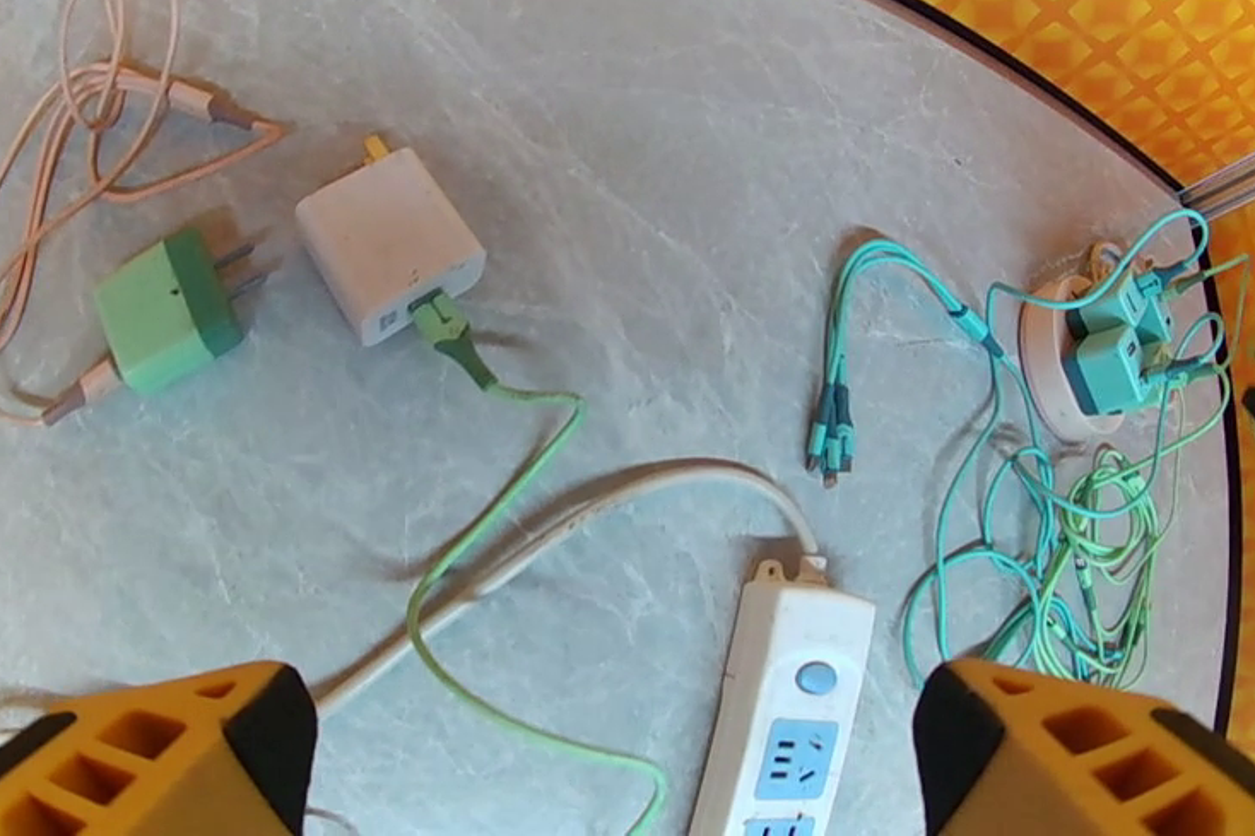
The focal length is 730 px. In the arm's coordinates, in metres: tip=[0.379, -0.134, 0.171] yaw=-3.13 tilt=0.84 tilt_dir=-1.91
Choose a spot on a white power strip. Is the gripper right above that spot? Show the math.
White power strip: at (792, 660)
Where the gripper would land: (443, 609)
Error right in the picture ≈ 0.123 m
Error up in the picture ≈ -0.021 m
Picture right, in the arm's axes = (cos(yaw), sin(yaw)) = (cos(-3.13), sin(-3.13)) = (-1.000, -0.012)
Picture up, in the arm's axes = (-sin(yaw), cos(yaw)) = (0.012, -1.000)
Move = error right × picture right + error up × picture up = 0.123 × (-1.000, -0.012) + (-0.021) × (0.012, -1.000) = (-0.123, 0.020) m
New position = tip + move = (0.379, -0.134) + (-0.123, 0.020) = (0.256, -0.114) m
Length of the move = √((-0.123)² + 0.020²) = 0.125 m
Lined up (within 0.02 m)? 0.125 ≥ 0.02, so no
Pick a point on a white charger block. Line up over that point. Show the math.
White charger block: at (383, 245)
Where the gripper would land: (443, 609)
Error right in the picture ≈ -0.031 m
Error up in the picture ≈ 0.118 m
Picture right, in the arm's axes = (cos(yaw), sin(yaw)) = (cos(-3.13), sin(-3.13)) = (-1.000, -0.012)
Picture up, in the arm's axes = (-sin(yaw), cos(yaw)) = (0.012, -1.000)
Move = error right × picture right + error up × picture up = -0.031 × (-1.000, -0.012) + 0.118 × (0.012, -1.000) = (0.032, -0.118) m
New position = tip + move = (0.379, -0.134) + (0.032, -0.118) = (0.411, -0.252) m
Length of the move = √(0.032² + (-0.118)²) = 0.122 m
Lined up already (within 0.02 m)? 0.122 ≥ 0.02, so no
